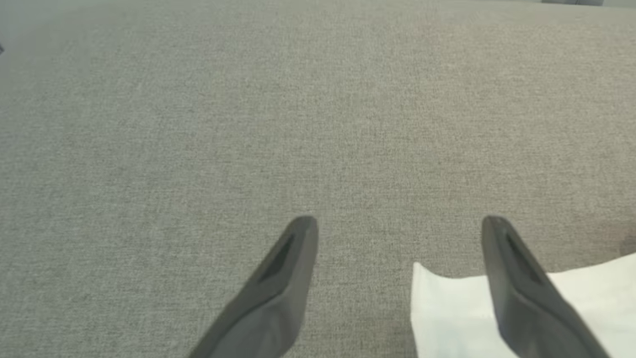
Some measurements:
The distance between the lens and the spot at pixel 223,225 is 0.228 meters.
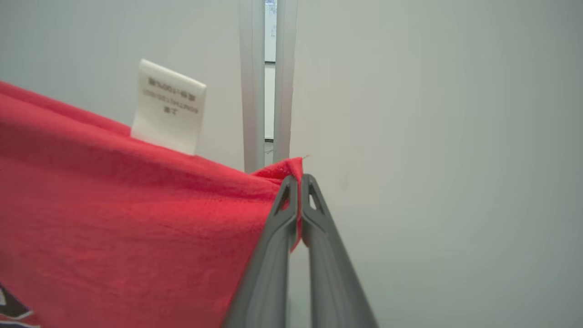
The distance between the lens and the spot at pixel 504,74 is 0.337 meters.
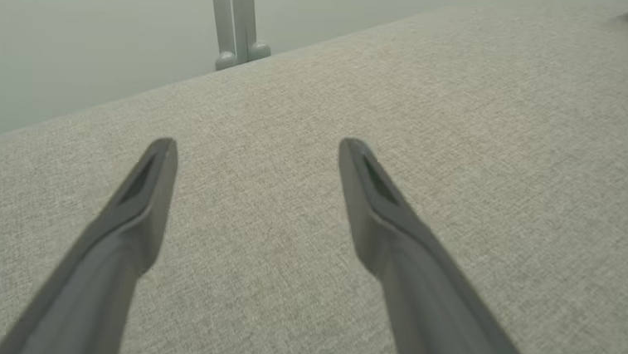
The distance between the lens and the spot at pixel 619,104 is 0.303 meters.
